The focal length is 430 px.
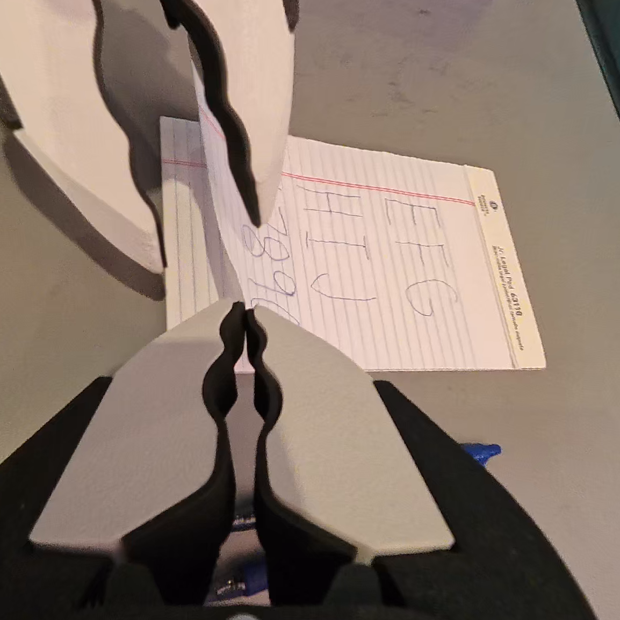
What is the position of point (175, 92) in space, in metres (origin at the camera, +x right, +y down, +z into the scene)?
(-0.069, -0.108, 0.220)

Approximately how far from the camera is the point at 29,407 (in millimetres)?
141

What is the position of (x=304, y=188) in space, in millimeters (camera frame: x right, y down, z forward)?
(-5, -61, 230)

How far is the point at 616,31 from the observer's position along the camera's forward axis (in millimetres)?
447

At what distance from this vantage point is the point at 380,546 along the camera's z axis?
6.2 cm

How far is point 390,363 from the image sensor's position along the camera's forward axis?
0.214 m

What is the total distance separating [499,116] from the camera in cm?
32.8

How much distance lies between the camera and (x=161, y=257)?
0.136 m

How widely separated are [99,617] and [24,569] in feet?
0.051

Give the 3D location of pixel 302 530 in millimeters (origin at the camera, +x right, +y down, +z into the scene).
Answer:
(-1, 34, 64)

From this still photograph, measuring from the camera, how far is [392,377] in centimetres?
21.4

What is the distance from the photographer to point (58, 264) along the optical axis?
0.538ft

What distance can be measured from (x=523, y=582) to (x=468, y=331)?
19.0cm

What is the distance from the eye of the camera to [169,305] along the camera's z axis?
0.177m
